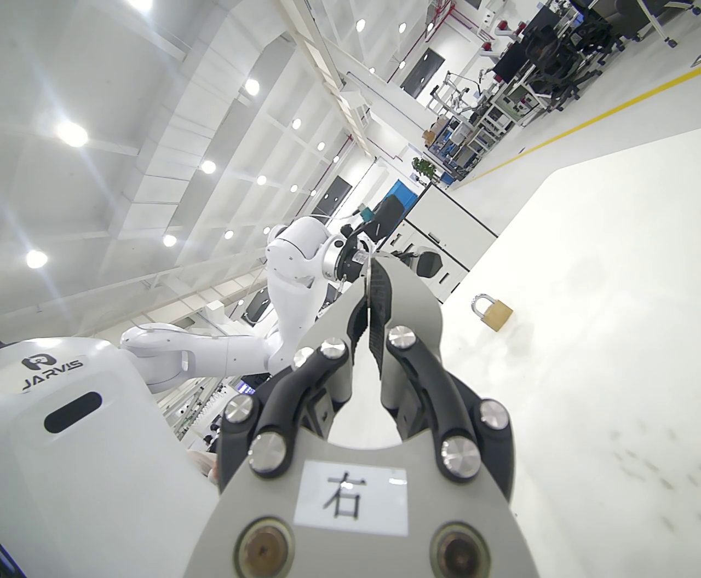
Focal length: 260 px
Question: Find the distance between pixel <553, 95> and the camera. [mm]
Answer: Estimated at 3259 mm.

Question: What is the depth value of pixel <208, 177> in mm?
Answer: It's 3625 mm away.

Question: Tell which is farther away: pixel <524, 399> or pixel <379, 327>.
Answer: pixel <524, 399>

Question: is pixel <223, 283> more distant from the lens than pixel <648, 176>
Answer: yes

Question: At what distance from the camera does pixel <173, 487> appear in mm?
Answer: Approximately 311 mm.

